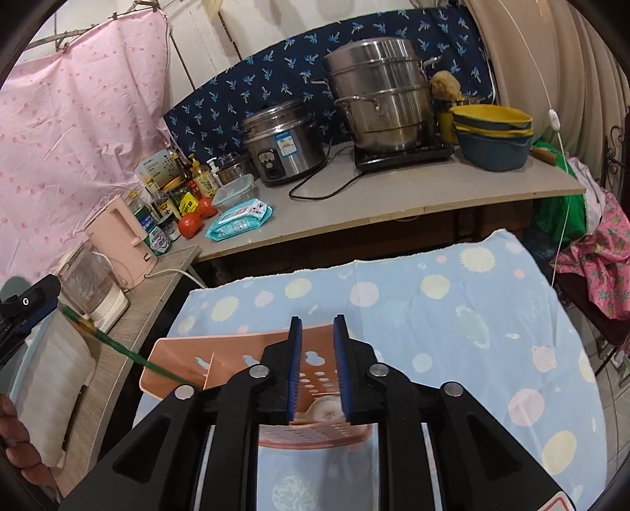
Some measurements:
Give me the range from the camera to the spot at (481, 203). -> about 40.9 centimeters
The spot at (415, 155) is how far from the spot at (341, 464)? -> about 66.2 centimeters
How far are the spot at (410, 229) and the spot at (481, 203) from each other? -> about 21.2 centimeters
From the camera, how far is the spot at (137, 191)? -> about 79.8 centimeters
